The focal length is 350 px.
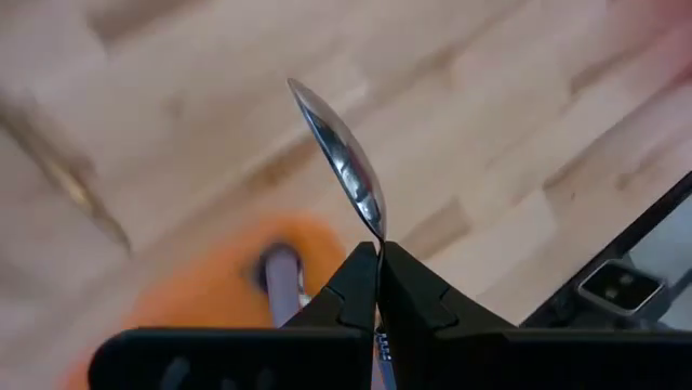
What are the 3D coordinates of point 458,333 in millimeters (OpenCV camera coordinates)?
(18, 22, 56)

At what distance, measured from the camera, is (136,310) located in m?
0.20

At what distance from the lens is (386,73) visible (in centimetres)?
21.8

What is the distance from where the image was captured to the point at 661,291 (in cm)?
25.8

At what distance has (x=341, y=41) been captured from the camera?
0.21 m

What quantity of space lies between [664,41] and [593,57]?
78 millimetres

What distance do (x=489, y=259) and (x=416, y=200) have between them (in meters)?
0.08

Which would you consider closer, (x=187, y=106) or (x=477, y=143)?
(x=187, y=106)

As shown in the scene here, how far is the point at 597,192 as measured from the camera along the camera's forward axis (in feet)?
0.96

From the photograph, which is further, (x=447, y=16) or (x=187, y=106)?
(x=447, y=16)

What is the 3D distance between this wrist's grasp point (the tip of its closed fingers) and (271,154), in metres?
0.12

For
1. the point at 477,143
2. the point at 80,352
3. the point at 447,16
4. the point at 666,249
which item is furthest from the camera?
the point at 666,249

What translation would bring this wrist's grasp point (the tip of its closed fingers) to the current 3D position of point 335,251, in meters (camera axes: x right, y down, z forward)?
(-0.018, 0.016, 0.118)

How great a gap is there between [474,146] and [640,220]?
0.20 metres

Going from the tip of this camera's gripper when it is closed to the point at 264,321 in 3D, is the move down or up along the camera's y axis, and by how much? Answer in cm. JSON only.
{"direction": "down", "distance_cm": 5.9}

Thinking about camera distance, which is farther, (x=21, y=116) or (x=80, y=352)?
(x=80, y=352)

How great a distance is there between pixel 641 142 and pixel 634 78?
5.6 cm

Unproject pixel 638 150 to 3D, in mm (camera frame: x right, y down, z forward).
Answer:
(252, -42, 301)

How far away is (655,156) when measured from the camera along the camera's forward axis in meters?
0.31

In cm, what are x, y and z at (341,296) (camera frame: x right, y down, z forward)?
(-0.1, 2.0, 7.0)

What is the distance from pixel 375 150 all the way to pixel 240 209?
91mm

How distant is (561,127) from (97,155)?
0.31 metres

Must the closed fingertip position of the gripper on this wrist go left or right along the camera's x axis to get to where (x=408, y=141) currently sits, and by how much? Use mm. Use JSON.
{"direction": "right", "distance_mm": 29}

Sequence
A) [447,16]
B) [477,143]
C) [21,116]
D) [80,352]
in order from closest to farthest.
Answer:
[21,116] < [80,352] < [447,16] < [477,143]

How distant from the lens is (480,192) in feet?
0.84

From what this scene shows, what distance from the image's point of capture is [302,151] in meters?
0.21

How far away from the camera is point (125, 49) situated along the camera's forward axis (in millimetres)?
173
